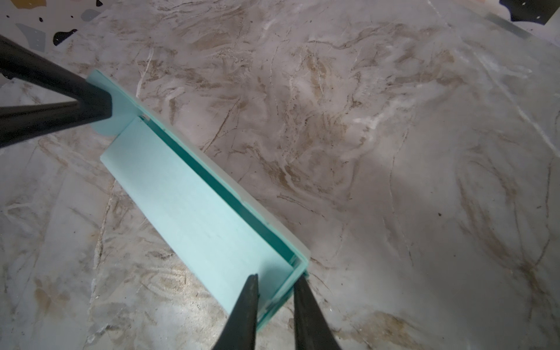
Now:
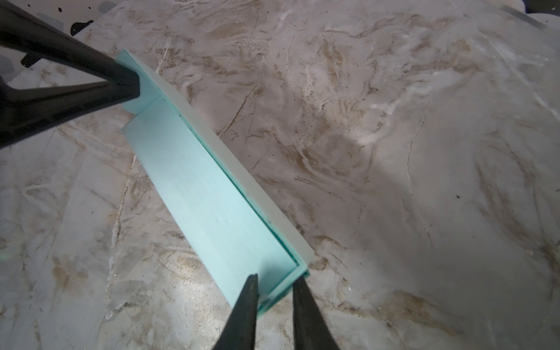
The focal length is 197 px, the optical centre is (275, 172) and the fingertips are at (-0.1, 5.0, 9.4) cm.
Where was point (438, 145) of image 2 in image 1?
[420, 161]
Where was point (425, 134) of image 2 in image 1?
[407, 149]
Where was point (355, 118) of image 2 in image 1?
[338, 133]
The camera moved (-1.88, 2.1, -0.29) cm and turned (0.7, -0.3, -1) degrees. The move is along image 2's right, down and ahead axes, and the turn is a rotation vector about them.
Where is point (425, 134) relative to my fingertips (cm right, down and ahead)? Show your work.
In image 1: (407, 149)
Lens distortion: small
Corrected for the turn = (407, 149) rotated by (-0.7, 0.3, 1) degrees = (409, 154)
Parallax in y = 154 - 134 = 20 px
Pixels from centre = 154 - 172 = -18 px
Depth = (focal length * move down - pixels from centre * move ahead) / parallax = (197 * 2.1 - (-18) * (-0.29)) / 20 = (413.7 - 5.22) / 20 = 408.48 / 20 = 20.4 cm
Right of the camera ~ 15.5 cm
Down from the camera ~ -3.7 cm
From the fingertips = (right, down, depth) - fingertips = (15.5, -3.7, 20.4) - (-0.1, 5.0, 9.4) = (15.6, -8.7, 11.0) cm
Between the fingers? no
